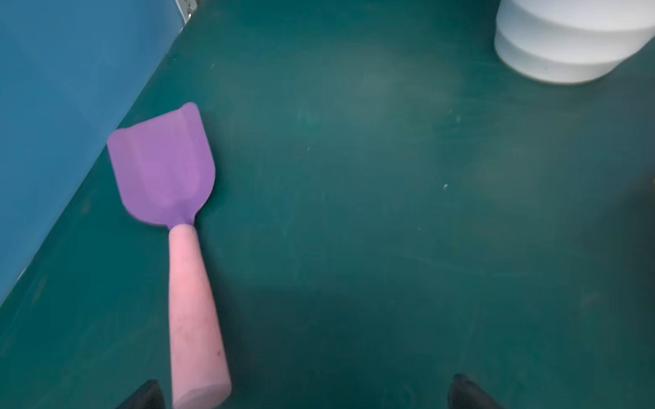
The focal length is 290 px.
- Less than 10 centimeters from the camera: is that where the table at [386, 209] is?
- no
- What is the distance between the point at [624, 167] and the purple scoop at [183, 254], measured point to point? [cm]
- They're about 27.9 centimeters apart.
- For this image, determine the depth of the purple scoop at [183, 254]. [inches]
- Around 6.2 inches.
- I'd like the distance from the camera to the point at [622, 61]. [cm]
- About 22.8 centimeters.
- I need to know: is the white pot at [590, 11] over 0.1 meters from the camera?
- yes
